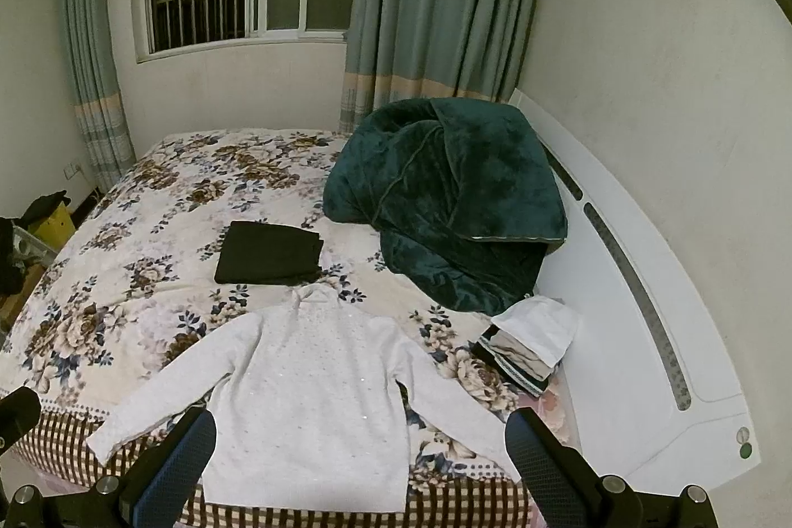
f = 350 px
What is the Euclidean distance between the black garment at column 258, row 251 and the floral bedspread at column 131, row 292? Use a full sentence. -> From the black garment at column 258, row 251 to the floral bedspread at column 131, row 292 it is 0.417 meters.
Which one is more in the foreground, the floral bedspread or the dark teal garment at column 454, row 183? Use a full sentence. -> Of the two, the floral bedspread and the dark teal garment at column 454, row 183, the one nearest the camera is the floral bedspread.
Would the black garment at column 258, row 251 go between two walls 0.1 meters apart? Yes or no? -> no
